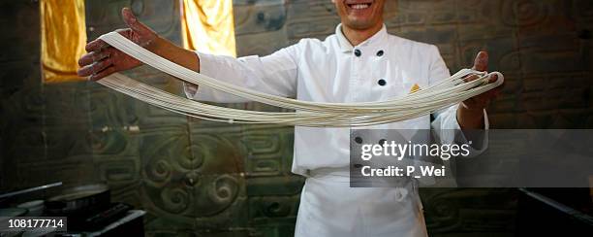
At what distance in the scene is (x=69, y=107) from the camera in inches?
77.7

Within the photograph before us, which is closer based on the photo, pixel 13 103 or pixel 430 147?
pixel 430 147

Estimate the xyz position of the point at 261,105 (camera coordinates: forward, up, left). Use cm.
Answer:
(195, 7, 18)

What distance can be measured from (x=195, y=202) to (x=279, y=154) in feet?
1.65

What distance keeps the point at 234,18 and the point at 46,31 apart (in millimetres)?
885

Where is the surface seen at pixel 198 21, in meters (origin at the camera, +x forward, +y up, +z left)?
(1.80, 0.45, 0.46)

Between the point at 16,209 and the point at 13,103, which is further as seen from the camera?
the point at 13,103

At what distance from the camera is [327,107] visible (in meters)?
0.92

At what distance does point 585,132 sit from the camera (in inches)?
67.2

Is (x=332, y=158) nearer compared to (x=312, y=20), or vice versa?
(x=332, y=158)

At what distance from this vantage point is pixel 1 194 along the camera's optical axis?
1759 millimetres

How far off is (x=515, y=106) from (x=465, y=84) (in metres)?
1.12

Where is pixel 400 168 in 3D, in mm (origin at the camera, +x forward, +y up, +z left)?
(1134, -147, -306)

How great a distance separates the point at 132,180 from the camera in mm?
1997

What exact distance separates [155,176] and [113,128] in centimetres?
32

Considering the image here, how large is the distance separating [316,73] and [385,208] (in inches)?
17.9

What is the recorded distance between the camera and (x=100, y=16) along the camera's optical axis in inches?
72.5

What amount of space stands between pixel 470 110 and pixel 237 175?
130cm

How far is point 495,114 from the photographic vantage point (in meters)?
1.82

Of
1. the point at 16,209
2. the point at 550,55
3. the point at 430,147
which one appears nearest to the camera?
the point at 430,147

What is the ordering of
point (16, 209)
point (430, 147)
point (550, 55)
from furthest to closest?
point (550, 55) > point (16, 209) > point (430, 147)

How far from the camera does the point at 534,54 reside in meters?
1.79

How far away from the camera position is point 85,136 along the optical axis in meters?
2.00
